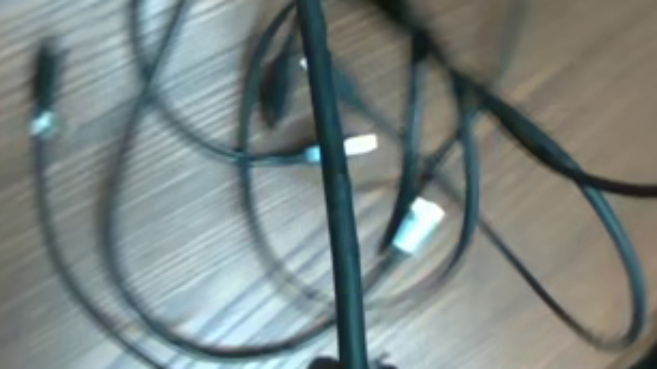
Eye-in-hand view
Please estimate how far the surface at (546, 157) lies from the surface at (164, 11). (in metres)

~0.22 metres

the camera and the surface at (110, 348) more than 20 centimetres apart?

yep

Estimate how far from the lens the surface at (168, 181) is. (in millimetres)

~317 millimetres

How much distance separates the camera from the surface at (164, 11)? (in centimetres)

~30 centimetres

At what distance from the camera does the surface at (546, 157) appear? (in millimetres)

~389 millimetres

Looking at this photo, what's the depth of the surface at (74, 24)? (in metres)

~0.29 metres

